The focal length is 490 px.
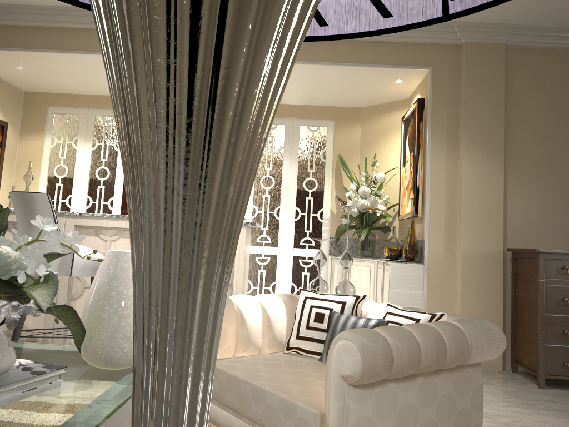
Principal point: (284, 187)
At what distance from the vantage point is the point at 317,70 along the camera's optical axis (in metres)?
3.73

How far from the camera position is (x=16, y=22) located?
12.0 feet

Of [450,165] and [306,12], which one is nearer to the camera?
[306,12]

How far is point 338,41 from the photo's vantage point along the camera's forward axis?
142 inches

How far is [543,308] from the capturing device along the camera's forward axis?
9.55 ft

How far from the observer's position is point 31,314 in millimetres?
1156

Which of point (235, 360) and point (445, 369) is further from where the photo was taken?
point (235, 360)

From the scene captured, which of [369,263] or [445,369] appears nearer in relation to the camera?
[445,369]

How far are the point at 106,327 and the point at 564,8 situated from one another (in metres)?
3.33

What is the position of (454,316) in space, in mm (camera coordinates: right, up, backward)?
(554, -419, -1600)

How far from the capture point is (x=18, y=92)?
466 centimetres

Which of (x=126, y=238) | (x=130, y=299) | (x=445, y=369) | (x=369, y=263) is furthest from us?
(x=369, y=263)

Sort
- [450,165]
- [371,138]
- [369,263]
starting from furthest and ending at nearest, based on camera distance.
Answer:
[371,138], [369,263], [450,165]

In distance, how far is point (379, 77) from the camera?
12.4ft

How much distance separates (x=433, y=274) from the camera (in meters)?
3.40

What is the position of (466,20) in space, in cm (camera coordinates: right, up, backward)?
(129, 118, -349)

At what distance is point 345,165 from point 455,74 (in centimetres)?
132

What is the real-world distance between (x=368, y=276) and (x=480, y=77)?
1.77 meters

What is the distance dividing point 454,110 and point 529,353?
65.9 inches

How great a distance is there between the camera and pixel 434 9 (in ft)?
1.31

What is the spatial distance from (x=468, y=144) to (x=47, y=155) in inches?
148

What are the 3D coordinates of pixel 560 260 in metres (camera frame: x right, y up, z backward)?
(1.66, -0.44, -2.95)

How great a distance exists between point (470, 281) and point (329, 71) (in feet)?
5.95
